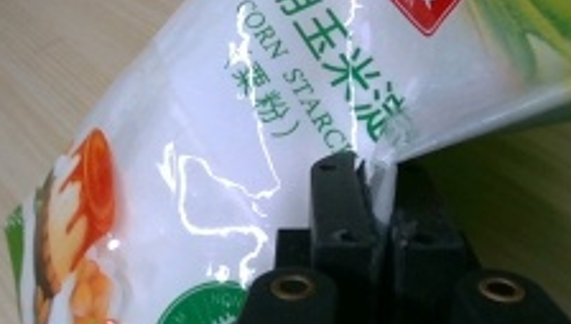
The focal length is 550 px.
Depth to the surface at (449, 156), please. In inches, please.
Roughly 6 inches.

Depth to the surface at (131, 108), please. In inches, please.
Roughly 6 inches.

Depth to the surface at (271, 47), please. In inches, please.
Roughly 5 inches.

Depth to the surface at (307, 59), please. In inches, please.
Roughly 5 inches.

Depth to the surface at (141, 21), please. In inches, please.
Roughly 9 inches.

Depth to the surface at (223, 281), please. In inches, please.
Roughly 4 inches.

